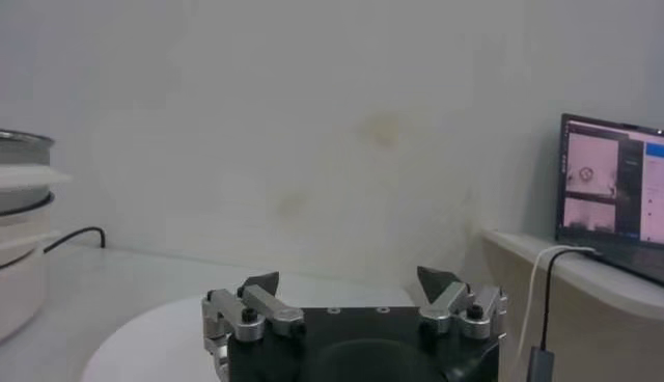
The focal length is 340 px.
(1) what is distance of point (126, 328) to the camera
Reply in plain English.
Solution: The distance from the camera to point (126, 328) comes out to 15.4 inches.
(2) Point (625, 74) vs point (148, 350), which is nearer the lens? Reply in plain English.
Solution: For point (625, 74) versus point (148, 350), closer to the camera is point (148, 350).
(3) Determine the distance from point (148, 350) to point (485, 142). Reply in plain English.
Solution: The distance separating point (148, 350) and point (485, 142) is roughly 26.3 inches.
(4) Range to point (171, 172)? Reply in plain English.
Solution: In camera coordinates, point (171, 172) has a depth of 26.3 inches.
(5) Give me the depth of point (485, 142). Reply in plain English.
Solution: The z-distance from the camera to point (485, 142) is 27.4 inches.
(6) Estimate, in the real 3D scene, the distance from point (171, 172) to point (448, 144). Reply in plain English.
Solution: As the crow flies, point (171, 172) to point (448, 144) is 21.8 inches.
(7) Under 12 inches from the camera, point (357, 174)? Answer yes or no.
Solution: no
